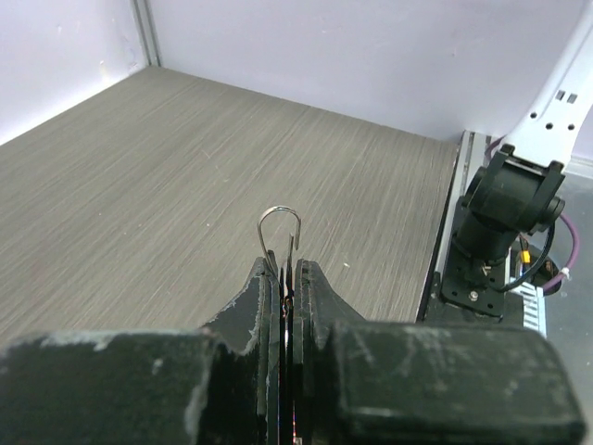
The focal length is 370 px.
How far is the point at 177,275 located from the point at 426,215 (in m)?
0.353

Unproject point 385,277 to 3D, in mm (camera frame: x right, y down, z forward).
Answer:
(108, 65, 447)

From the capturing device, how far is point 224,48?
2.546 feet

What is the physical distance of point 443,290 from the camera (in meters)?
0.425

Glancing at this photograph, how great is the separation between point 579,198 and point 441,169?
214mm

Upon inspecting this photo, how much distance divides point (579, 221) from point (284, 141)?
478 millimetres

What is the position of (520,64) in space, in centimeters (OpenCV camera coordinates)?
(35.9, -25.8, 57.9)

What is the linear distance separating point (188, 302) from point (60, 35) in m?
0.589

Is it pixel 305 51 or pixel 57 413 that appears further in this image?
pixel 305 51

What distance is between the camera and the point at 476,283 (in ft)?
1.412

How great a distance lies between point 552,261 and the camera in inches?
18.49

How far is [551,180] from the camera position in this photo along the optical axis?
1.152 ft

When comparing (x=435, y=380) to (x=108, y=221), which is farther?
(x=108, y=221)

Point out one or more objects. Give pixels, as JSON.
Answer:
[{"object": "keyring", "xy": [280, 227]}]

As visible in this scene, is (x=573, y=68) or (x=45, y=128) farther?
(x=45, y=128)

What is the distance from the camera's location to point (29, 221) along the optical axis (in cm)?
48.6

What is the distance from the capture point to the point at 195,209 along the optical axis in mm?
517

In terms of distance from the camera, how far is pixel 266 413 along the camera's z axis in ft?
0.215
